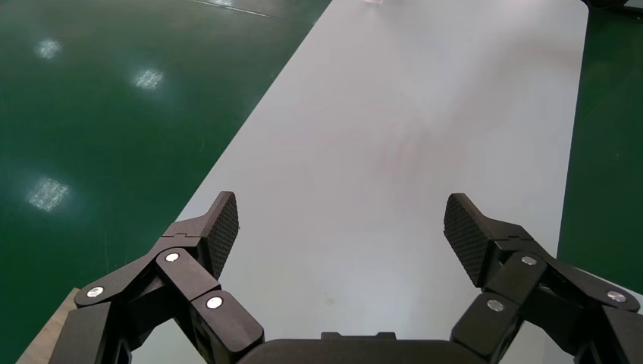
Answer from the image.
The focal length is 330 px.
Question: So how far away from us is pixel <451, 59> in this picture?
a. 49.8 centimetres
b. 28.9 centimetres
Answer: a.

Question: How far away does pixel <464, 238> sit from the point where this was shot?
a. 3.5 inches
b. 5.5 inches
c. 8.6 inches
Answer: b.

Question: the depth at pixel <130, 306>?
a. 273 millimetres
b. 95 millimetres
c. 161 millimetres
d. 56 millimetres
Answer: b.

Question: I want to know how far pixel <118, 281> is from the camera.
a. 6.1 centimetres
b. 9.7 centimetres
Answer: b.

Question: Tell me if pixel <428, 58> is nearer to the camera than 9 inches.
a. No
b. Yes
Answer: a.

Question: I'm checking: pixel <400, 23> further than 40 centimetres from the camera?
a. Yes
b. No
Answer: a.

